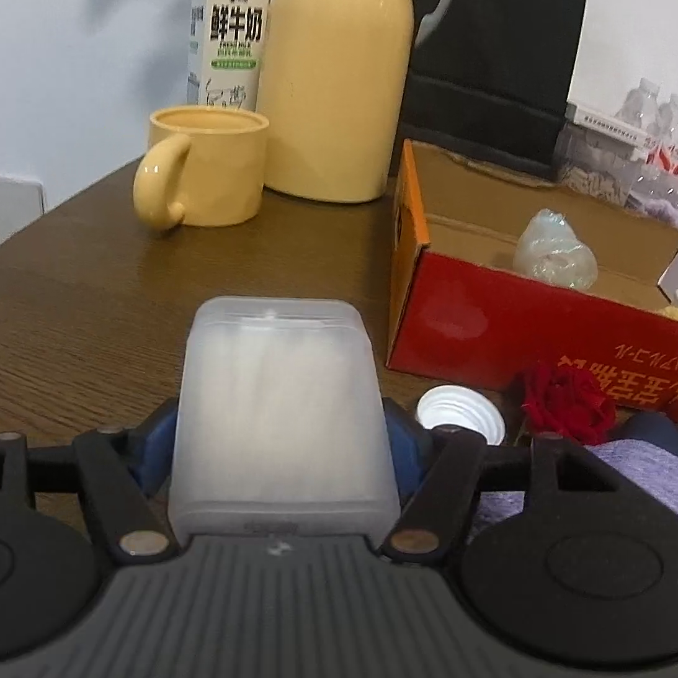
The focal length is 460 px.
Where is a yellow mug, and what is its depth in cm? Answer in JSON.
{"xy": [204, 165], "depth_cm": 32.3}
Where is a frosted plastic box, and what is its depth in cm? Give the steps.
Pixel: (281, 407)
Edges: (176, 420), (385, 419)
Size in pixels = sqrt((385 - 176)^2 + (420 - 419)^2) = 209 px
Physical size ≈ 5.3 cm
Depth = focal length * physical size / size in pixels = 460 * 5.3 / 209 = 11.7 cm
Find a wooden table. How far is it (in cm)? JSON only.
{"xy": [36, 327], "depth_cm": 23.0}
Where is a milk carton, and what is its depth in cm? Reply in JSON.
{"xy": [229, 35], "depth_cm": 44.4}
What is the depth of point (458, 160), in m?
0.378
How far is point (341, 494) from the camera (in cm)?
9.7
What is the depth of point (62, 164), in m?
0.774
